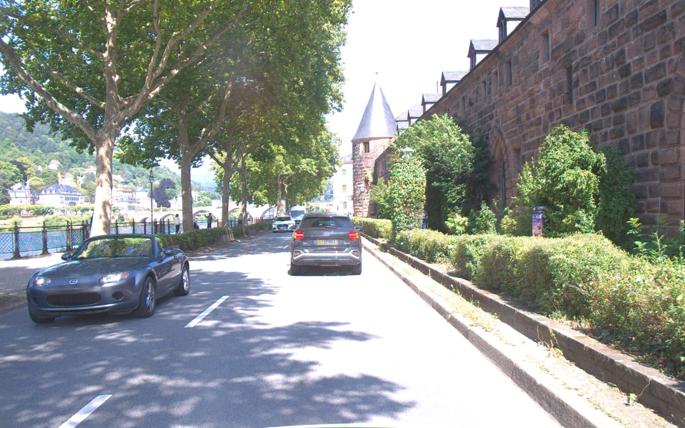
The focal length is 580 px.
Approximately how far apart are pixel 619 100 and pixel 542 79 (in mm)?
6255

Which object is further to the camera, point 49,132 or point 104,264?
point 49,132

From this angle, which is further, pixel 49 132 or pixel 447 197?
pixel 49 132

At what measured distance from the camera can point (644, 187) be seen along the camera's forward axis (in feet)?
52.0

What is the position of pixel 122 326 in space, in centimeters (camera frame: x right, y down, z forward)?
(-315, 154, 803)

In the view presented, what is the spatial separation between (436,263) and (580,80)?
1021 cm

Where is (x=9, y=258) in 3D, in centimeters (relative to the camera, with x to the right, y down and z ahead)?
(-1252, 170, 2128)

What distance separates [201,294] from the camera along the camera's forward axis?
11029mm

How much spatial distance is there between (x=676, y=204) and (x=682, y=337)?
11638mm

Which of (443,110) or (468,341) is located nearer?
(468,341)

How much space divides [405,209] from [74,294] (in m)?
13.1

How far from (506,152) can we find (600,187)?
11.7 m

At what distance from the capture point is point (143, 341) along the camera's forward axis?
6956mm

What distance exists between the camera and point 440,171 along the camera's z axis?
29.8 metres

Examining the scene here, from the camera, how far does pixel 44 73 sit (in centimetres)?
2428

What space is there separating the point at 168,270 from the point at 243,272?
5285 mm

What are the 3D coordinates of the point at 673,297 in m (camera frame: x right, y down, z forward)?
(2.49, 0.64, 4.42)

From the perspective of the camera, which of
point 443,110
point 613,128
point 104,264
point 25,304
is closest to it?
point 104,264

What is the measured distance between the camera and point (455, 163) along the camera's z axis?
94.0 feet

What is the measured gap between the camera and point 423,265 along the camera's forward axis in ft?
45.0

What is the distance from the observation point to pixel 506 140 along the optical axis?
27174mm

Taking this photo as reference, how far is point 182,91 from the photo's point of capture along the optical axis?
32.7 m

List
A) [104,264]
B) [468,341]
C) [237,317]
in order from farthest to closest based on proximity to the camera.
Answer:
[104,264]
[237,317]
[468,341]
